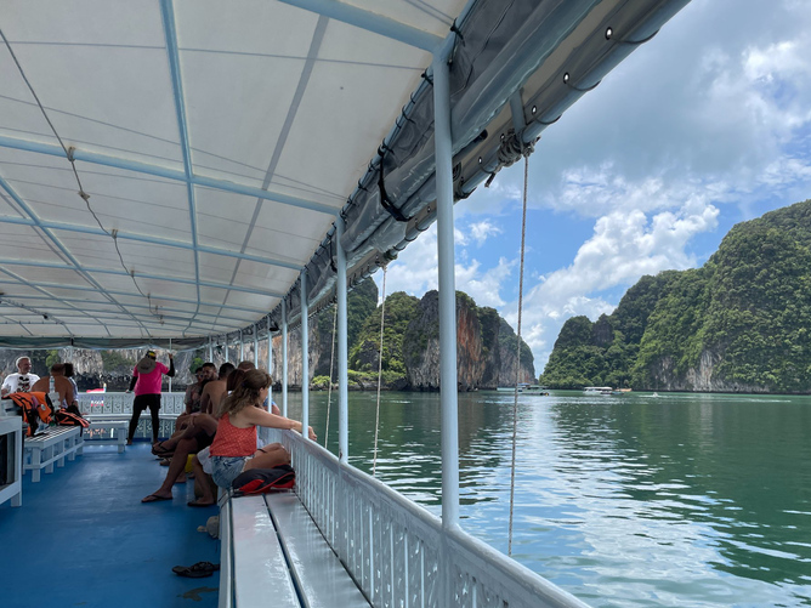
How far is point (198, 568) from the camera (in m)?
3.31
